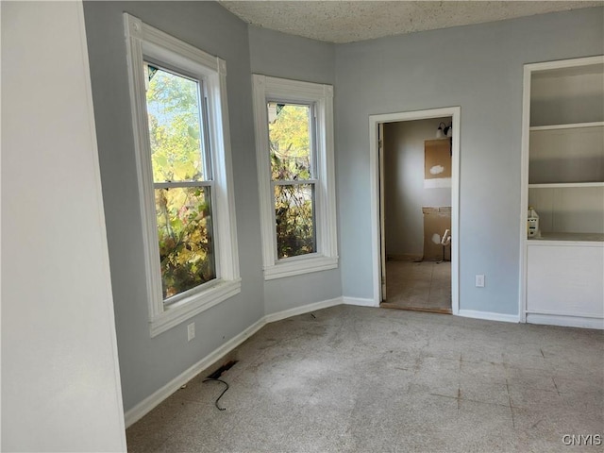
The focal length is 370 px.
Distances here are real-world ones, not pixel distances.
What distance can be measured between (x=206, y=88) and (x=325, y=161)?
140 centimetres

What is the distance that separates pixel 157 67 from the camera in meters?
2.43

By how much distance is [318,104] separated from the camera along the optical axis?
3.73 m

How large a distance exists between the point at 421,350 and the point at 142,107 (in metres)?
2.64

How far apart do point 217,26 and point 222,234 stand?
1624 millimetres

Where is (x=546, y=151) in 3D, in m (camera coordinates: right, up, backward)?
(2.32, 0.71, -3.49)

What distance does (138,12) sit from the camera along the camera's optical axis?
215 centimetres

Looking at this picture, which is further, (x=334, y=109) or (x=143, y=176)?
(x=334, y=109)

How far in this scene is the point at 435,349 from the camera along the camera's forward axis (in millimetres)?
2928

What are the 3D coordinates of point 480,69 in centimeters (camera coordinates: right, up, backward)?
(162, 142, -333)

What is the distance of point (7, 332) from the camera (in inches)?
30.3

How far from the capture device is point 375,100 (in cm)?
369

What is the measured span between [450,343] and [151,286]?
2365 mm

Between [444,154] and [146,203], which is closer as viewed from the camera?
[146,203]

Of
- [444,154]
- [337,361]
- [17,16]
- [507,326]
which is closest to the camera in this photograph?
[17,16]

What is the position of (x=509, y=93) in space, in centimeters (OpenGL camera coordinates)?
(184, 118, -327)

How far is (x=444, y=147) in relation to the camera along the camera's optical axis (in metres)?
5.81

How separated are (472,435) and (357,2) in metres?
3.02

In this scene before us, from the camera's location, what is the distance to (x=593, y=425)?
1970 mm

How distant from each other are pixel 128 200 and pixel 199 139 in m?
0.94

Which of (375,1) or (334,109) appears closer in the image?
(375,1)

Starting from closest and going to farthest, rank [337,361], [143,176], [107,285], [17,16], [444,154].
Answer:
[17,16], [107,285], [143,176], [337,361], [444,154]

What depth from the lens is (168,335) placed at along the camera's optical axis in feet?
7.92
